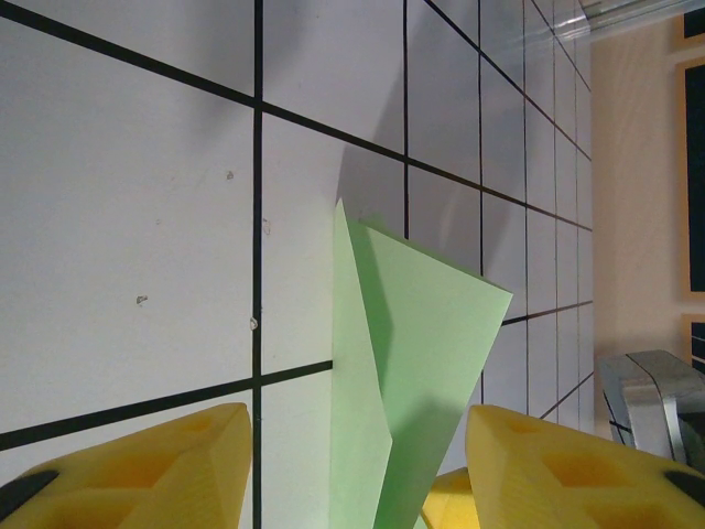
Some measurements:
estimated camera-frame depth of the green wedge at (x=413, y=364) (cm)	15.1
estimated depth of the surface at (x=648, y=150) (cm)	62.3
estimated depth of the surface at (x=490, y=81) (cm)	32.9
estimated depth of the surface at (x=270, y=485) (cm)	16.0
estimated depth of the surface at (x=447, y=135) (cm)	27.3
